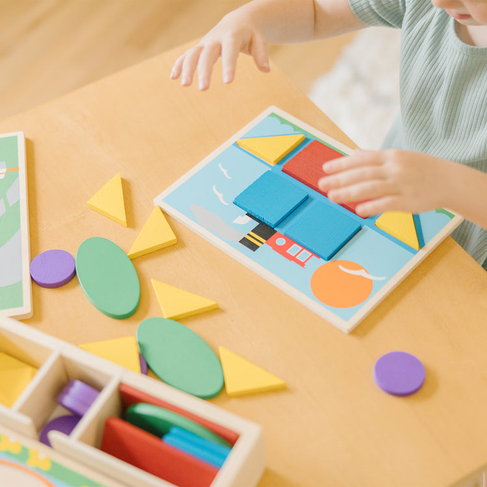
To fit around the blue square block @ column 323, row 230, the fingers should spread 3.8 centimeters.
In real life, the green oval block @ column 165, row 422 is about 6.3 centimeters long.
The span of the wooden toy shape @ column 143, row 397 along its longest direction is 7.3 centimeters.
